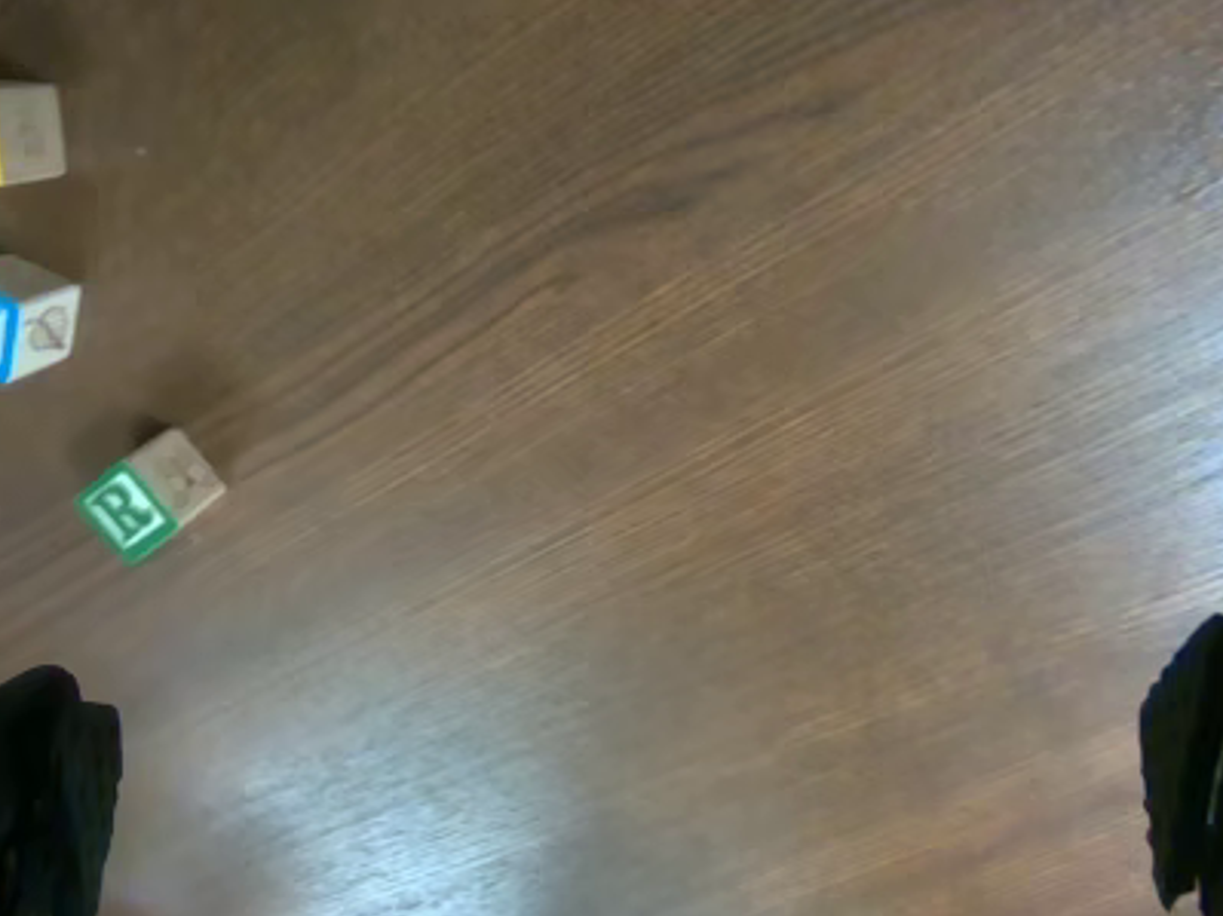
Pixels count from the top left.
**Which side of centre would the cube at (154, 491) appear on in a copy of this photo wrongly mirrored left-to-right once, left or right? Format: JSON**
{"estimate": "right"}

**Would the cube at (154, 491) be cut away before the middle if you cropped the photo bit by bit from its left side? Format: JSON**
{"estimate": "yes"}

